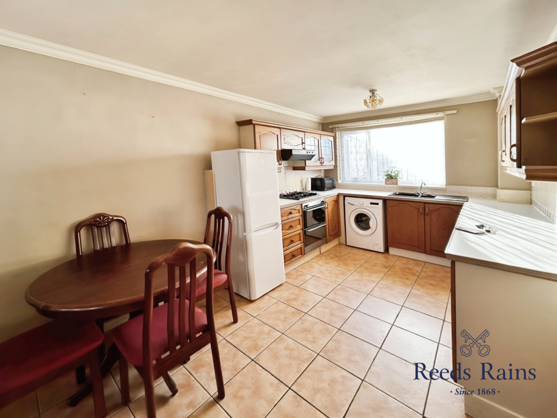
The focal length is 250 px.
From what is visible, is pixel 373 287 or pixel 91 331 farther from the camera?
pixel 373 287

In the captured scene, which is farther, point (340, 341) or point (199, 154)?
point (199, 154)

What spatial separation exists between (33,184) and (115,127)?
73cm

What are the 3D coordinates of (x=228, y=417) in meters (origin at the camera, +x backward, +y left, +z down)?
(-1.43, 0.29, 1.21)

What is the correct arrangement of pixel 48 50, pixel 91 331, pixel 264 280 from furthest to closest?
pixel 264 280 → pixel 48 50 → pixel 91 331

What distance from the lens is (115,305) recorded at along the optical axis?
48.0 inches

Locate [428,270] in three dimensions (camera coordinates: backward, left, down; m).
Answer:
(-3.25, -1.97, 0.80)

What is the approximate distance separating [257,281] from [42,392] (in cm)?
174

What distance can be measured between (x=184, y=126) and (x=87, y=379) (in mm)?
2287

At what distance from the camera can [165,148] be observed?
8.13 ft

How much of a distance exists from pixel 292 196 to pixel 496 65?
2.63 m

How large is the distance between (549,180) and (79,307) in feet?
7.70

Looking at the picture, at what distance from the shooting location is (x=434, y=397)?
59.2 inches

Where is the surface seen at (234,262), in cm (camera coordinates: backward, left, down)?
(-273, 49, 59)

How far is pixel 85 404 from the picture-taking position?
1.56m

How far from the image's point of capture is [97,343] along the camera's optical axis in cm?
139

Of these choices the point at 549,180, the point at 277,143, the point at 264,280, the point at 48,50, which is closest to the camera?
the point at 549,180

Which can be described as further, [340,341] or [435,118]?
[435,118]

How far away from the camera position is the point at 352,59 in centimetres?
216

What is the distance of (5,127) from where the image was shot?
164cm

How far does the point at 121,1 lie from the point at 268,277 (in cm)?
250

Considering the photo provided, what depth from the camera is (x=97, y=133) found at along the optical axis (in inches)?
79.8

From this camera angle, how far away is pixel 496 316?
4.23 feet
